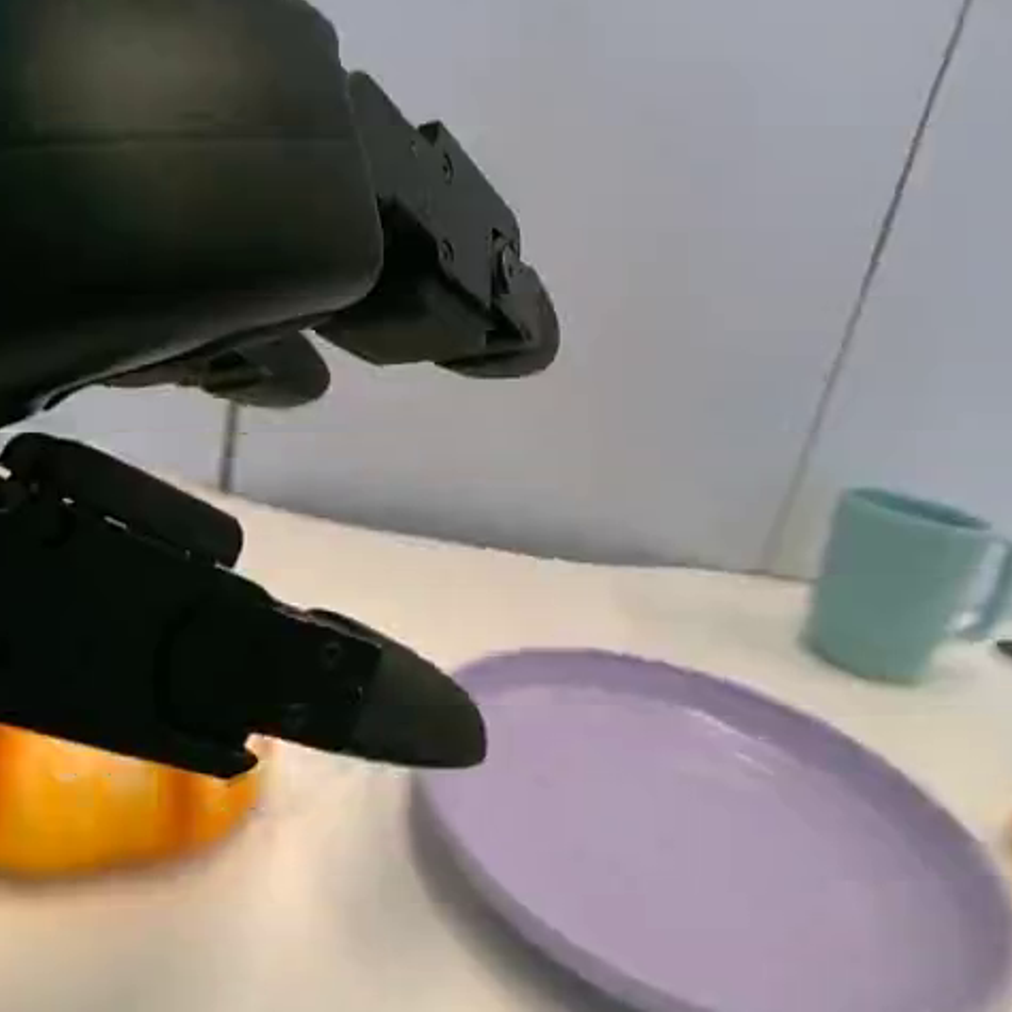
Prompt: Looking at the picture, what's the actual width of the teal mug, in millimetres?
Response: 112 mm

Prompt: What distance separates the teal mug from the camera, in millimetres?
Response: 451 mm

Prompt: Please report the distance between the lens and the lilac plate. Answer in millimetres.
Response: 298 mm

